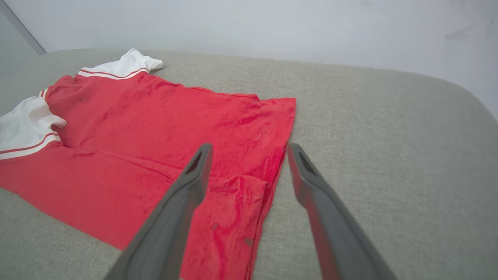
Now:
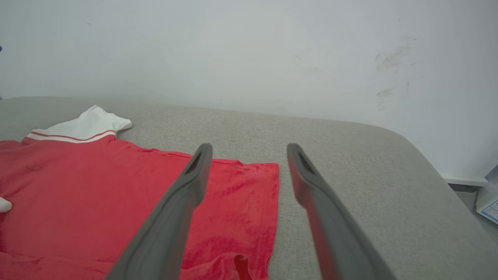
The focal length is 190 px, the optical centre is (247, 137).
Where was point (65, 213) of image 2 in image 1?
[106, 140]
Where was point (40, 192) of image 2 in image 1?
[86, 121]
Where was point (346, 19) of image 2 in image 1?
out of view
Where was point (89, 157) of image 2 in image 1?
[126, 93]
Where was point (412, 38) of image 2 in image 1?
out of view
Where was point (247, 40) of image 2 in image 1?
out of view
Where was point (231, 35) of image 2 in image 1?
out of view
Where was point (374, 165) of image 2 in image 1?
[426, 125]
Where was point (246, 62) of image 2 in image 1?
out of view
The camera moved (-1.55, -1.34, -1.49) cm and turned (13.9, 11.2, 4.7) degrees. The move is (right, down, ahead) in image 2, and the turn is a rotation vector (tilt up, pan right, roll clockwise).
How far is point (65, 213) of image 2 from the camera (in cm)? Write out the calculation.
Match in image 1: (106, 140)
Lens distortion: too large to triangulate
Depth by eye: about 21.7 cm
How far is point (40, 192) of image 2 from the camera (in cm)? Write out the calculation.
Match in image 1: (86, 121)
Lens distortion: too large to triangulate
Depth by eye: about 23.7 cm
